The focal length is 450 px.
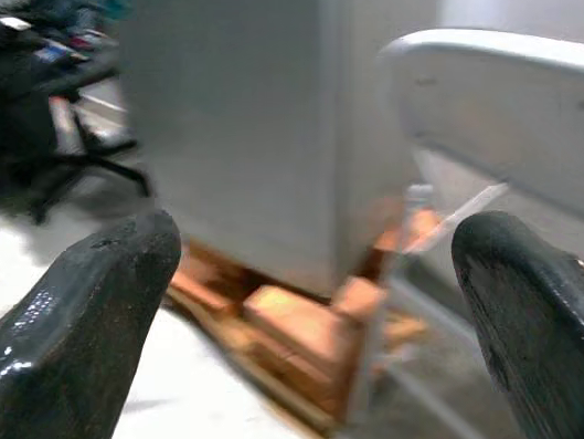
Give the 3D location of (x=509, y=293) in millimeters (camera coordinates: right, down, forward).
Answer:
(38, 13, 79)

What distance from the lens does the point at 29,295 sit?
0.064 metres

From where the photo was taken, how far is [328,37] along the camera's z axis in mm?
509

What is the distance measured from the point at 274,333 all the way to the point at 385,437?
0.906ft

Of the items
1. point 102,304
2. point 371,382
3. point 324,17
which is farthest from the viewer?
point 371,382

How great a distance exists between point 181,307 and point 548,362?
105.6 cm

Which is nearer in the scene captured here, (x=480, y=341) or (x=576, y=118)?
(x=480, y=341)

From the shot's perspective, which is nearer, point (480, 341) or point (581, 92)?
point (480, 341)

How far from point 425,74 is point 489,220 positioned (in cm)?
31.7

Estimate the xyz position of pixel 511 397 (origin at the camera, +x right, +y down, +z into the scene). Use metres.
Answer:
(0.039, 0.032, 0.081)

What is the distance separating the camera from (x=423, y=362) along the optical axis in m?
0.903

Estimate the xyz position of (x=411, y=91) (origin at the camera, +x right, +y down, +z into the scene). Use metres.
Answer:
(0.110, -0.119, 0.415)

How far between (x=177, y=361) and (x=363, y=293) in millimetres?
430

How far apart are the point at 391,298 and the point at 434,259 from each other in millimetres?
76

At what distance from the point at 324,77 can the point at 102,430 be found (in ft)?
1.693

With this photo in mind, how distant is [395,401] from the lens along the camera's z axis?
2.808 feet

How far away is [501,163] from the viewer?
1.349 ft

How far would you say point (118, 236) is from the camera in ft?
0.260

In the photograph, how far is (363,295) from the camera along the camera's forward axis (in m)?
0.817

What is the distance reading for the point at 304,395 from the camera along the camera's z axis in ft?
2.695

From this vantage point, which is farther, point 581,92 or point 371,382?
point 371,382

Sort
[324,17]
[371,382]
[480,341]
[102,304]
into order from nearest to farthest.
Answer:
1. [102,304]
2. [480,341]
3. [324,17]
4. [371,382]

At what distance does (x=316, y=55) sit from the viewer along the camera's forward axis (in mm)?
527
